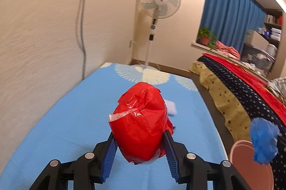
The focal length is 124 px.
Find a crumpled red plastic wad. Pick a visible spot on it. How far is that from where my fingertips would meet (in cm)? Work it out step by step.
Where the fingertips would meet: pixel (141, 133), depth ≈ 13.1 cm
Crumpled red plastic wad: pixel (141, 123), depth ≈ 10.4 cm
Forward = object depth - fingertip depth = 10.4 - 13.1 = -2.7 cm
Right of the fingertips ≈ 0.1 cm
Down from the fingertips ≈ -1.6 cm
Total distance = √(forward² + right² + down²) = √((-2.7)² + 0.1² + (-1.6)²) = 3.1 cm
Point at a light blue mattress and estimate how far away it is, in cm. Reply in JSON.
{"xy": [60, 141], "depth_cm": 21.1}
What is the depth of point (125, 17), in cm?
76.5
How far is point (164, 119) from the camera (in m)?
0.119
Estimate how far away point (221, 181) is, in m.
0.052
